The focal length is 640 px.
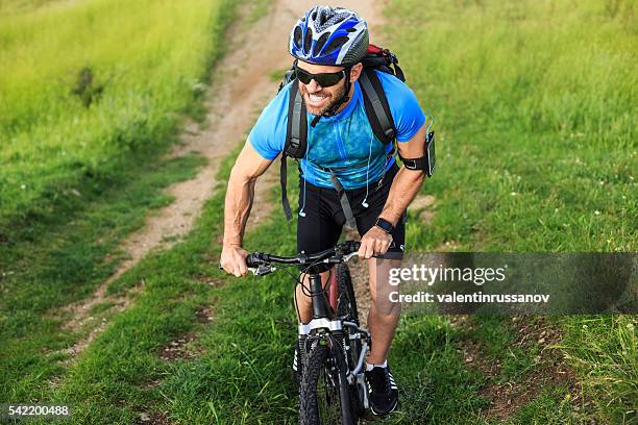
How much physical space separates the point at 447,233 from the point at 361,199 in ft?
11.5

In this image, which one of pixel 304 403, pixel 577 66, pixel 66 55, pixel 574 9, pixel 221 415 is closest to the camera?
pixel 304 403

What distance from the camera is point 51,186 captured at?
35.4ft

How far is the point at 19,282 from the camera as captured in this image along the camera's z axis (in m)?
8.20

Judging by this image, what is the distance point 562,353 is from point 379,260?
5.57 feet

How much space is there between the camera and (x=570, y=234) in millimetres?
6406

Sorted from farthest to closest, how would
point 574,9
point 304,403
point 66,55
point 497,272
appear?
point 66,55 → point 574,9 → point 497,272 → point 304,403

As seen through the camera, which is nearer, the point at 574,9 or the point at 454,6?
the point at 574,9

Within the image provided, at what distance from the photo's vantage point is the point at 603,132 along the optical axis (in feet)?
32.1

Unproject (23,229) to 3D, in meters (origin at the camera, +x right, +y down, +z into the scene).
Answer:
(-4.39, 0.26, 9.49)

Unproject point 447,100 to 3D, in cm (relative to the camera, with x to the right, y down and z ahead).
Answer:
(286, -249, 1423)

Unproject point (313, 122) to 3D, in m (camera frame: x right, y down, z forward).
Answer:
(-0.04, -0.60, 4.23)

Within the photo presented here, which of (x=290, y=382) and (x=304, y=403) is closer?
(x=304, y=403)

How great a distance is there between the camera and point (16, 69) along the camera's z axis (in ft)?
55.0

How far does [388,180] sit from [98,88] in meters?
13.3

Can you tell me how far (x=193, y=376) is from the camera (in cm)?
548

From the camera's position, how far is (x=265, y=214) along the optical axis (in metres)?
10.1

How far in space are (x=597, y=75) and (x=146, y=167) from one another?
29.4 ft

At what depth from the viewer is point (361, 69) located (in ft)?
14.0

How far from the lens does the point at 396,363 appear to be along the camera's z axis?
5.94 meters

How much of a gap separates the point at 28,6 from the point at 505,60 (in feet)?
51.7

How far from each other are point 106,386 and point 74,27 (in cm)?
1728

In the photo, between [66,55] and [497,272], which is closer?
[497,272]
